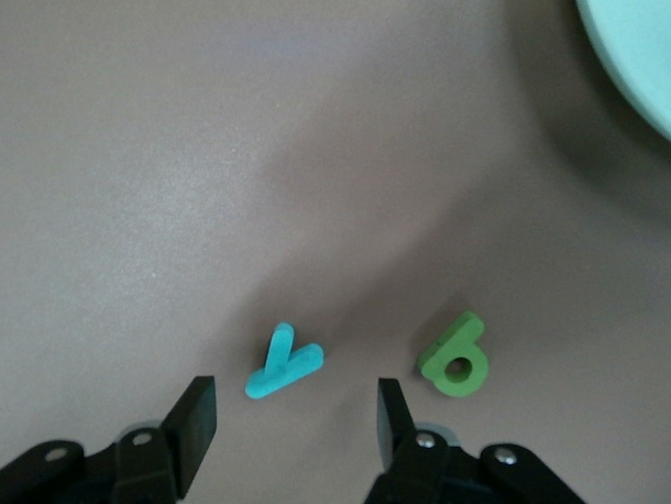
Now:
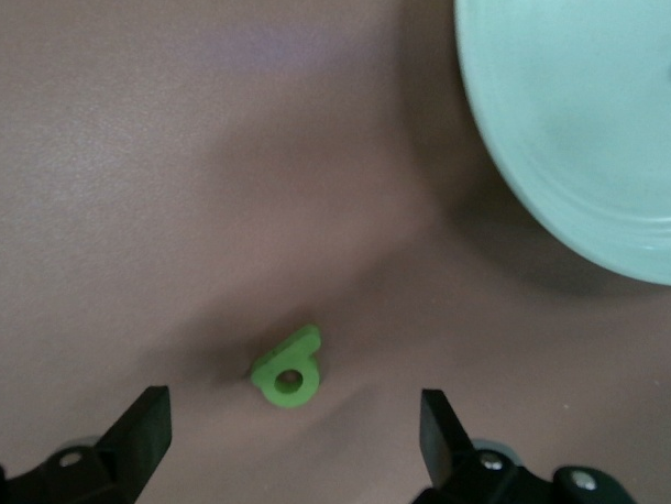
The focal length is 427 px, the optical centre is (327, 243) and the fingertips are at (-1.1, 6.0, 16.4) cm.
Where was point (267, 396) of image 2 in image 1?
[439, 387]
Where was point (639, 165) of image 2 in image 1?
out of view
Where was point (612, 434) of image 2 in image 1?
out of view
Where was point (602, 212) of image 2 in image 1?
out of view
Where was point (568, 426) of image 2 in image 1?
out of view
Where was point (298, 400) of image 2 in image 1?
[469, 388]
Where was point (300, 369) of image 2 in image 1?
[468, 356]
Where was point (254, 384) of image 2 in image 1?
[425, 376]
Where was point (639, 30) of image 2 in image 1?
out of view
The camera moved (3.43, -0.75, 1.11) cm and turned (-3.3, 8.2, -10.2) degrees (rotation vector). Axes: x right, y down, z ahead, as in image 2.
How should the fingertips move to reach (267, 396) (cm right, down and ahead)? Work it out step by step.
Match in image 1: (439, 387)
Lens distortion: small
With the camera's turn undone = (439, 387) rotated by (3.3, -8.2, 10.2) degrees = (351, 369)
Parallax in x = 351 − 267 = 84 px
Pixels from centre = 351 − 327 = 24 px
Depth = (focal length × move right − pixels from centre × move ahead) / parallax = (427 × 3.43 − 24 × 1.11) / 84 = (1464.61 − 26.64) / 84 = 1437.97 / 84 = 17.1 cm
Right of the camera = (x − centre x) × depth / focal length = (267 − 327) × 17.1 / 427 = -2.4 cm
Down from the camera = (y − centre y) × depth / focal length = (396 − 243) × 17.1 / 427 = 6.1 cm
From the fingertips = (right, down, depth) − fingertips = (-2.4, 6.1, 17.1) − (-1.1, 6.0, 16.4) = (-1.3, 0.1, 0.7) cm
Between the fingers? maybe
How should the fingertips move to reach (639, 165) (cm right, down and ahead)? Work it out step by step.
Match in image 1: out of view, so can't triangulate
Depth ≈ 16.1 cm
Right of the camera = (x − centre x) × depth / focal length = (639 − 327) × 16.1 / 427 = 11.8 cm
Down from the camera = (y − centre y) × depth / focal length = (165 − 243) × 16.1 / 427 = -2.9 cm
From the fingertips = (right, down, depth) − fingertips = (11.8, -2.9, 16.1) − (-1.1, 6.0, 16.4) = (12.9, -8.9, -0.3) cm
Between the fingers? no
